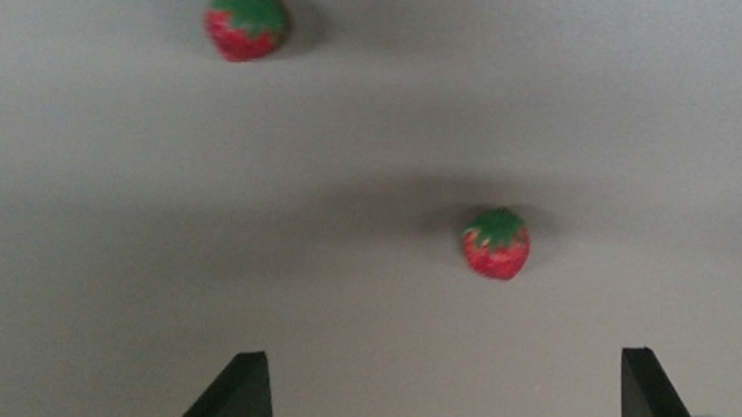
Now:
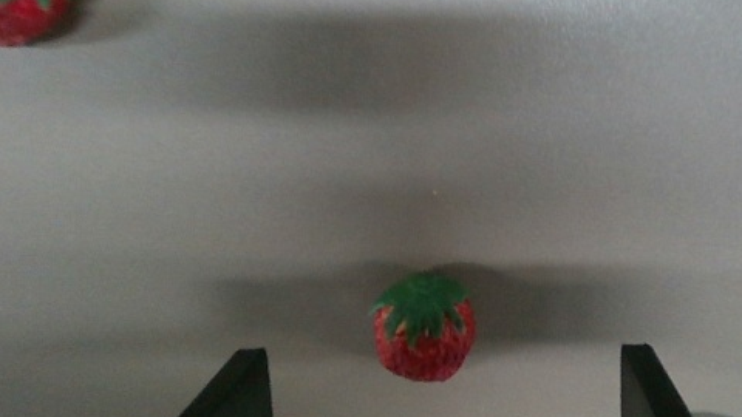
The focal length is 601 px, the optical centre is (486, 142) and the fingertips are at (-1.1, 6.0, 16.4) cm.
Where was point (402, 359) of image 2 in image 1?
[483, 264]
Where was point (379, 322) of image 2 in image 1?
[470, 239]
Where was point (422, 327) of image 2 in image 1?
[497, 245]
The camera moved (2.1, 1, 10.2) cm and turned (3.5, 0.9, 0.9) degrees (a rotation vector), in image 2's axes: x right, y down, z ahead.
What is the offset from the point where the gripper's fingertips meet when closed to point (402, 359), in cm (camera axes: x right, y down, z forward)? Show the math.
Match in image 1: (483, 264)
Lens distortion: small
Corrected for the turn = (483, 264) rotated by (-3.5, -0.9, -0.9) degrees = (476, 303)
Disparity in x = 476 - 402 = 74 px
Pixels from centre = 476 - 486 = -10 px
Depth = (focal length * move right - pixels from centre * move ahead) / disparity = (601 * 2.1 - (-10) * 10.2) / 74 = (1262.1 - (-102)) / 74 = 1364.1 / 74 = 18.4 cm
Right of the camera = (x - centre x) * depth / focal length = (402 - 486) * 18.4 / 601 = -2.6 cm
Down from the camera = (y - centre y) * depth / focal length = (359 - 142) * 18.4 / 601 = 6.6 cm
Offset = (right, down, depth) - fingertips = (-2.6, 6.6, 18.4) - (-1.1, 6.0, 16.4) = (-1.5, 0.6, 2.0) cm
Between the fingers? no
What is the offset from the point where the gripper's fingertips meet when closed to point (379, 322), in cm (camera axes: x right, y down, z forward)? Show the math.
Match in image 1: (470, 239)
Lens distortion: small
Corrected for the turn = (470, 239) rotated by (-3.5, -0.9, -0.9) degrees = (462, 277)
Disparity in x = 462 - 379 = 83 px
Pixels from centre = 462 - 486 = -24 px
Depth = (focal length * move right - pixels from centre * move ahead) / disparity = (601 * 2.1 - (-24) * 10.2) / 83 = (1262.1 - (-244.8)) / 83 = 1506.9 / 83 = 18.2 cm
Right of the camera = (x - centre x) * depth / focal length = (379 - 486) * 18.2 / 601 = -3.2 cm
Down from the camera = (y - centre y) * depth / focal length = (322 - 142) * 18.2 / 601 = 5.5 cm
Offset = (right, down, depth) - fingertips = (-3.2, 5.5, 18.2) - (-1.1, 6.0, 16.4) = (-2.1, -0.5, 1.8) cm
Between the fingers? no
